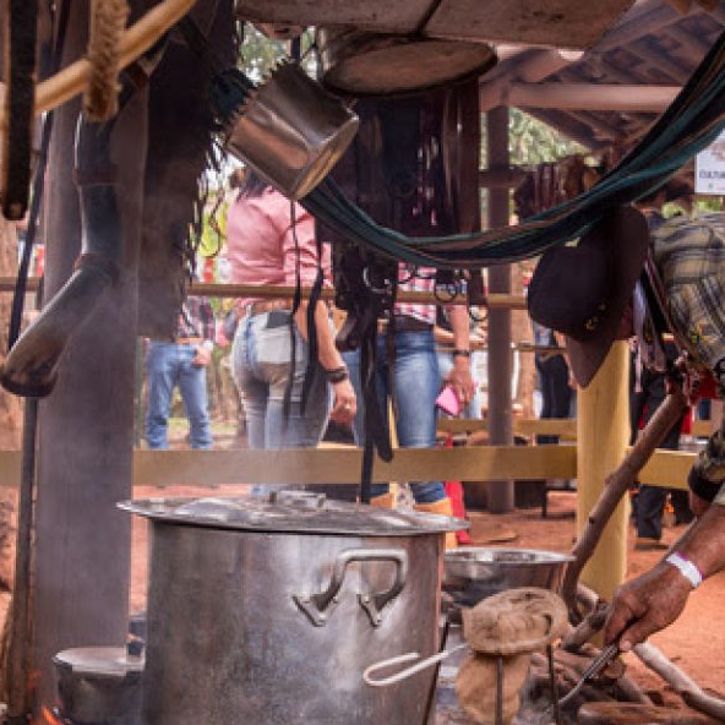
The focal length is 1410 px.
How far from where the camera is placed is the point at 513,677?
1.82 meters

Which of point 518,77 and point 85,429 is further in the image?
point 518,77

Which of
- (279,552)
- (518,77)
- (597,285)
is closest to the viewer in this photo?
(279,552)

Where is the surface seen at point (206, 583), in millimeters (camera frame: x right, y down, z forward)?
(-303, 429, 2718)

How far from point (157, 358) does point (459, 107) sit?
24.8 feet

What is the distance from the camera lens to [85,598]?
465 centimetres

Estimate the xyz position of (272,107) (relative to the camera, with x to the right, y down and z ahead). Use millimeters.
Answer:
(-240, -682, 3835)

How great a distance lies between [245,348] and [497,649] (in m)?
5.51

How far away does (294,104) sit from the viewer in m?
3.84

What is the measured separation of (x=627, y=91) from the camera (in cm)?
820

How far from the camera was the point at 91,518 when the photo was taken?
467cm

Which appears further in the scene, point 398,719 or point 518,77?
point 518,77

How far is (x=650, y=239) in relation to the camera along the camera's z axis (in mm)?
4214

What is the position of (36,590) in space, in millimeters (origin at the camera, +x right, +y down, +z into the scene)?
(-1080, 757, 4661)

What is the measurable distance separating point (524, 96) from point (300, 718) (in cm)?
592

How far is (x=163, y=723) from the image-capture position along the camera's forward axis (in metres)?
2.77

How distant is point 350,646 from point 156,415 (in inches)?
383

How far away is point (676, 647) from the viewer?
23.0 ft

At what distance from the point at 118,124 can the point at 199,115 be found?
44 cm

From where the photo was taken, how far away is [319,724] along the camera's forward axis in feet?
8.73

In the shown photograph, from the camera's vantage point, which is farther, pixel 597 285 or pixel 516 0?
pixel 597 285

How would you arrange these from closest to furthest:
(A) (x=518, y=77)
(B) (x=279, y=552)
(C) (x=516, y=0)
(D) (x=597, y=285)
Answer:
(B) (x=279, y=552)
(C) (x=516, y=0)
(D) (x=597, y=285)
(A) (x=518, y=77)

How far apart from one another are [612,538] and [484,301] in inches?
46.6
